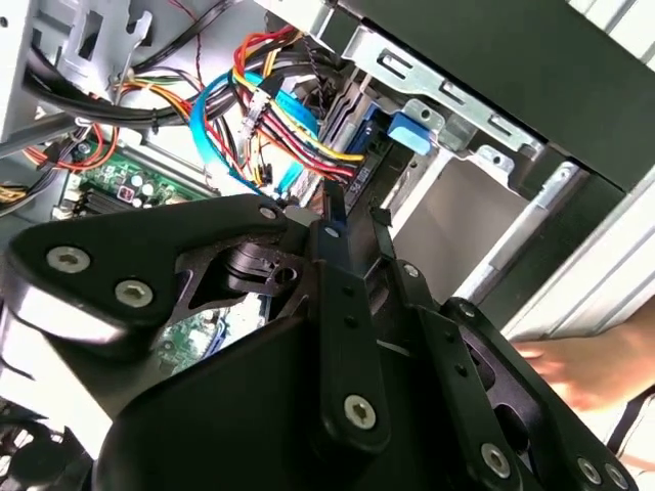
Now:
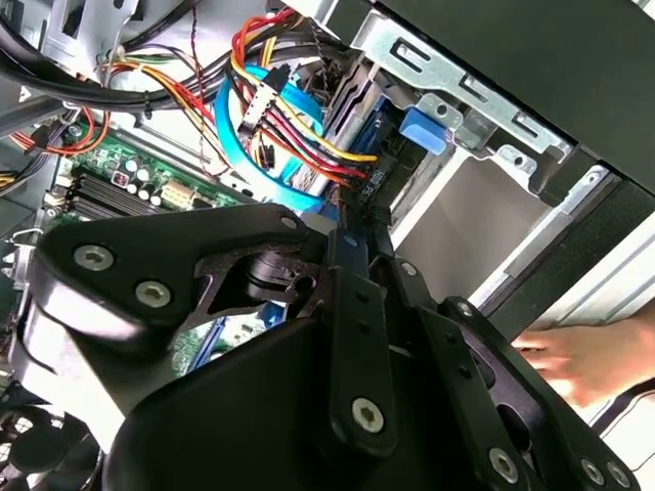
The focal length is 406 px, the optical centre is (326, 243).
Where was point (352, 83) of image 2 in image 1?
[345, 98]
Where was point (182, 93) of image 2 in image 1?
[188, 110]
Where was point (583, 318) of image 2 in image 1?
[574, 329]
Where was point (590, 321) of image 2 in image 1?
[580, 332]
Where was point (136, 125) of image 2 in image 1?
[142, 142]
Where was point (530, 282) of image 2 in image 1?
[513, 273]
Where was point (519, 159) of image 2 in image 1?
[497, 158]
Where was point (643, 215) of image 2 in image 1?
[611, 207]
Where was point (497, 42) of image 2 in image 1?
[471, 51]
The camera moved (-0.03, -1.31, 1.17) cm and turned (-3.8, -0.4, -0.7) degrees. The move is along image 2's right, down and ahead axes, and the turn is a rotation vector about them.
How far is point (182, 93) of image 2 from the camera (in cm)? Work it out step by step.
In image 1: (188, 110)
Lens distortion: small
With the camera's turn undone = (188, 110) rotated by (3.8, 0.4, 0.7) degrees = (190, 78)
Parallax in y = 78 - 93 = -15 px
Pixels from centre = 78 - 243 = -165 px
Depth = (focal length · move down - pixels from centre · move ahead) / parallax = (406 · (-1.31) - (-165) · 1.17) / (-15) = (-531.86 - (-193.05)) / (-15) = -338.81 / (-15) = 22.6 cm
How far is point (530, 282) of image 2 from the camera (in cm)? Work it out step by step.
In image 1: (513, 273)
Lens distortion: small
With the camera's turn undone = (513, 273) rotated by (3.8, 0.4, 0.7) degrees = (516, 248)
Parallax in y = 248 - 282 = -34 px
Pixels from centre = 248 - 243 = 5 px
Depth = (focal length · move down - pixels from centre · move ahead) / parallax = (406 · (-1.31) - 5 · 1.17) / (-34) = (-531.86 - 5.85) / (-34) = -537.71 / (-34) = 15.8 cm
